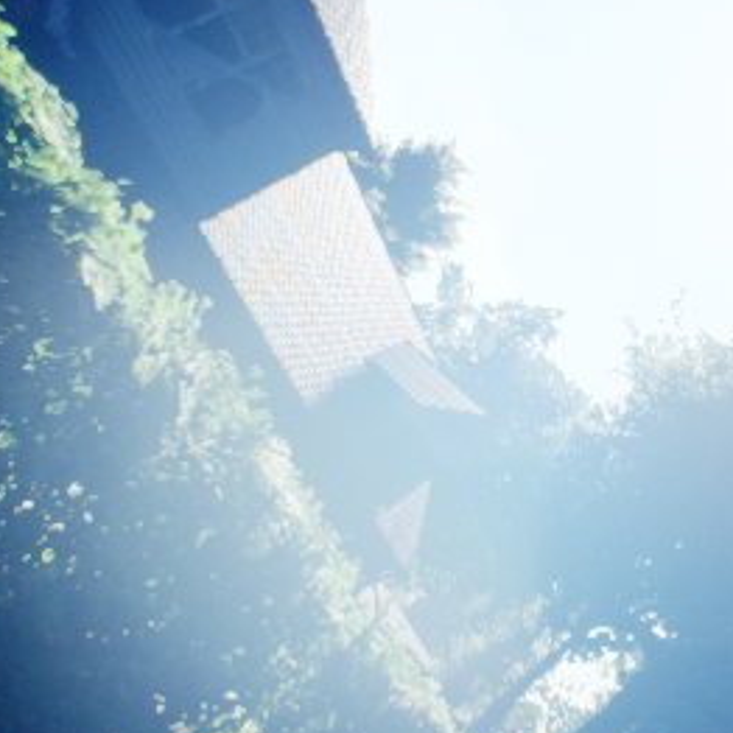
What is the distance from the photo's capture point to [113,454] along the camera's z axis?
701 centimetres

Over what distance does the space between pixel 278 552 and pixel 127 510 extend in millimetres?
1432

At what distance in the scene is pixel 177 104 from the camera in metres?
15.8

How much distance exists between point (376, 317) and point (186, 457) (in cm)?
1617

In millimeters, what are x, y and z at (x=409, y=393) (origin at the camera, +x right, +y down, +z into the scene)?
(1140, 568, 20742)

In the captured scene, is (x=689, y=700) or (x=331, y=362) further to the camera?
(x=689, y=700)

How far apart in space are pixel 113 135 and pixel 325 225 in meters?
6.47

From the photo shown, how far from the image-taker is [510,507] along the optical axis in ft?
212

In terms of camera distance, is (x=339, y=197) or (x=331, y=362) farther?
(x=339, y=197)

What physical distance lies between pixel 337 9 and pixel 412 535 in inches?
504

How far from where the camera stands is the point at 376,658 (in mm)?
9182

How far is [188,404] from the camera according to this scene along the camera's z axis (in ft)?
22.8

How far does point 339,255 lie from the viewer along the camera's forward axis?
21.8 meters

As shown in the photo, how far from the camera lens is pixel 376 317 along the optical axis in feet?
76.1

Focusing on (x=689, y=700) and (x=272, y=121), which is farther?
(x=689, y=700)

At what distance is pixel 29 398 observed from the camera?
6.63 metres

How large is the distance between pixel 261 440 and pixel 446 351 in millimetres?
66063

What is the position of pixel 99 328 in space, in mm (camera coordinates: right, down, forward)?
(-1718, -279, 6645)

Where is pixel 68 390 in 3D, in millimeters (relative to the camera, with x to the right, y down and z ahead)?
(-1905, 137, 6661)

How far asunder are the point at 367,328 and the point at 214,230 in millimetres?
6434

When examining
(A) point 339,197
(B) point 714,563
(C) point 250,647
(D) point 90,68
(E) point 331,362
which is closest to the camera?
(C) point 250,647

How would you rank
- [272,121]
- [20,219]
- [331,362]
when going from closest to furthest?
[20,219]
[272,121]
[331,362]

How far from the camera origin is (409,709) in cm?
998
